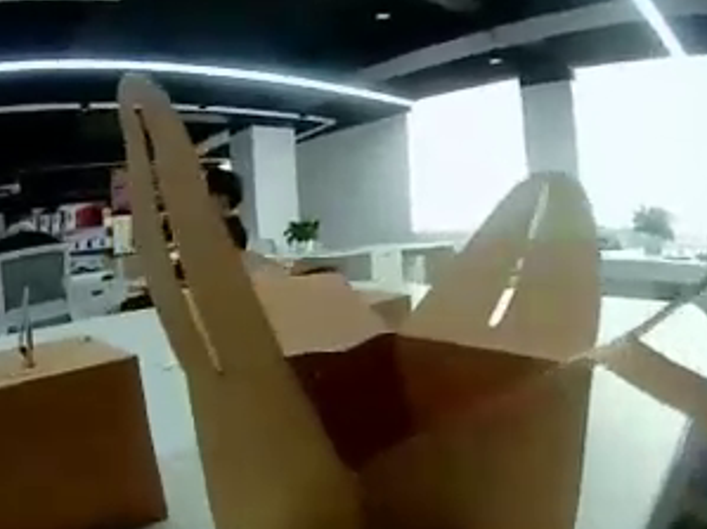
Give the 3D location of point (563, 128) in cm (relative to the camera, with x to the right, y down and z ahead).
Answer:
(197.1, -133.9, 433.6)

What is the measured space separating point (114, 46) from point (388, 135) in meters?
3.14

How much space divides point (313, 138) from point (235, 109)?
3.758 feet

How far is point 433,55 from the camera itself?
14.450 feet

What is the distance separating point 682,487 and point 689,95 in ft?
14.78

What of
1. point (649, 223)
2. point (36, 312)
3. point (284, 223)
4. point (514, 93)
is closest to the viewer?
point (36, 312)

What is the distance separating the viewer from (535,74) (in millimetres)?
4475

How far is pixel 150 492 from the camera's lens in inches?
8.11

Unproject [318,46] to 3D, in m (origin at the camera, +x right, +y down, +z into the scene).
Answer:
(-0.307, -1.932, 4.092)

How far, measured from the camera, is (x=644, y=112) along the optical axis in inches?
146.57

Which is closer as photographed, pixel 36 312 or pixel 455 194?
pixel 36 312

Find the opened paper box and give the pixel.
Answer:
[381, 438]

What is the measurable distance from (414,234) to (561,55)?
8.091 ft

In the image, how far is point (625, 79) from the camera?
12.453 feet

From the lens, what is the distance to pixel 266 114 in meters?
5.48

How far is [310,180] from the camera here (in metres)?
6.10

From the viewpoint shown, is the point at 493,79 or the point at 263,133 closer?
the point at 493,79

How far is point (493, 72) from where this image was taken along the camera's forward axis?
464.6 cm
